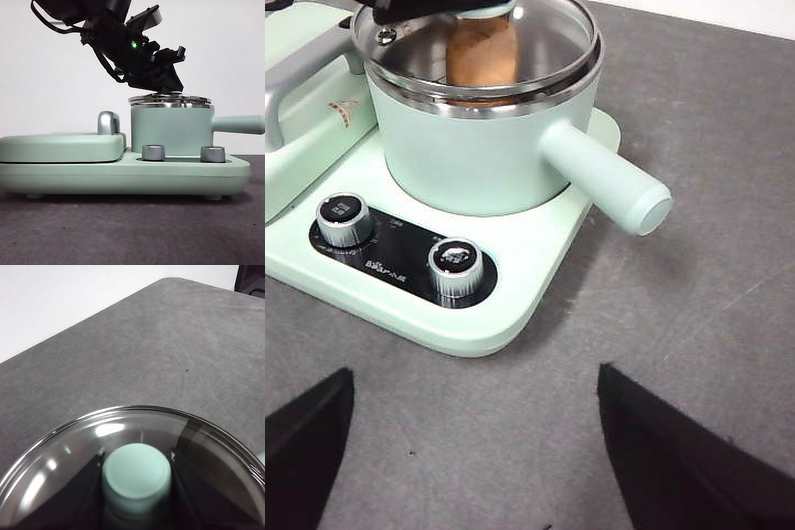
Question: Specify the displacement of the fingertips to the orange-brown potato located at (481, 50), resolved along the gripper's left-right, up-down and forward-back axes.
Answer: right by 0 centimetres / up by 8 centimetres / forward by 24 centimetres

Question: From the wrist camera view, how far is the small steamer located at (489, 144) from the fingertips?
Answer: approximately 20 centimetres

